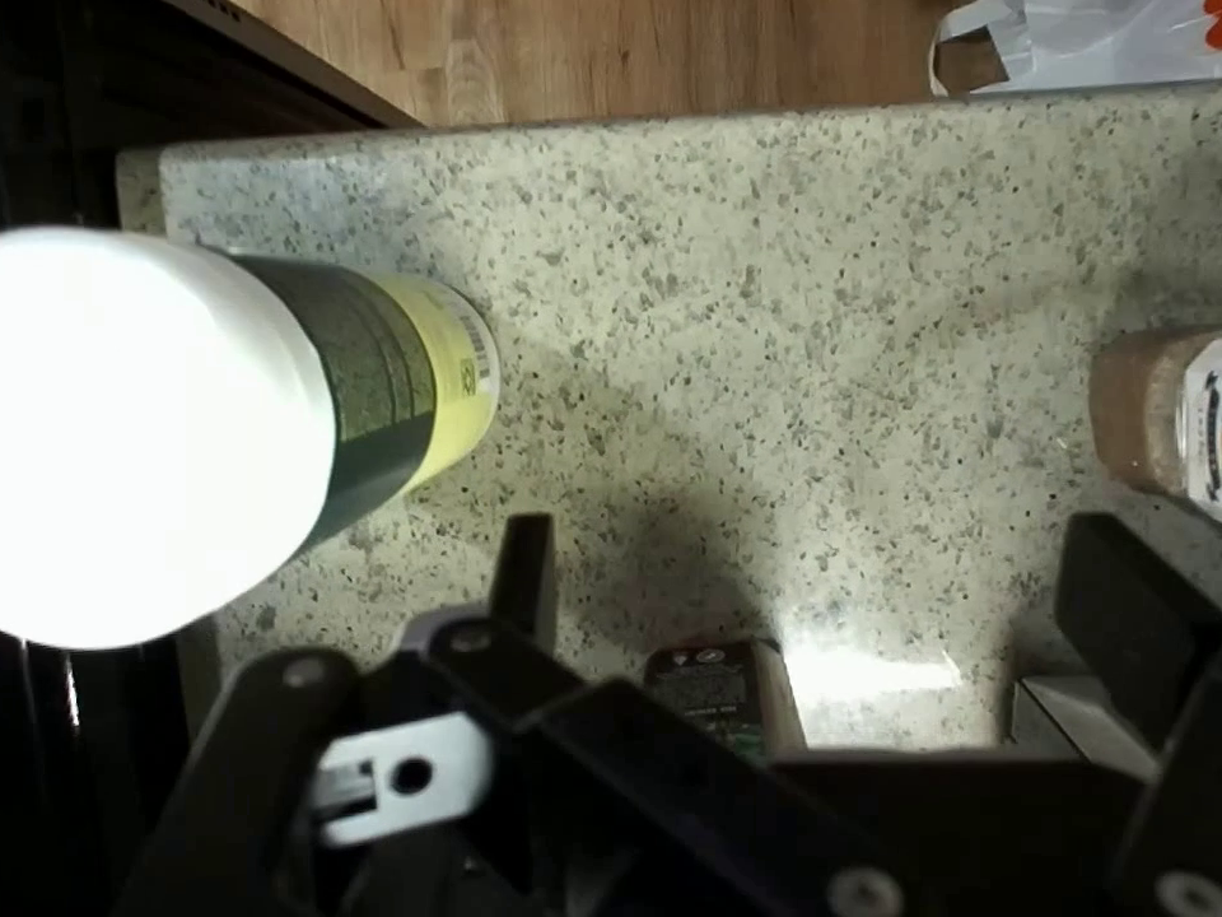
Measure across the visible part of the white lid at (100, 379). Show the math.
Actual size ≈ 8.2 cm
Opposite edges: (73, 648), (116, 234)
Size in pixels = √((116 − 73)² + (648 − 234)²) = 416 px
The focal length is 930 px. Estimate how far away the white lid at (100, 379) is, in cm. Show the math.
Depth = focal length × actual size / size in pixels = 930 × 8.2 / 416 = 18.3 cm
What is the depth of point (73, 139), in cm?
36.3
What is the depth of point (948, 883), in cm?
8.1
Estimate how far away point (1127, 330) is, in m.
0.370
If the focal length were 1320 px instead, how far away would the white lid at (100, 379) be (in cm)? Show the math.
Depth = focal length × actual size / size in pixels = 1320 × 8.2 / 416 = 26.0 cm
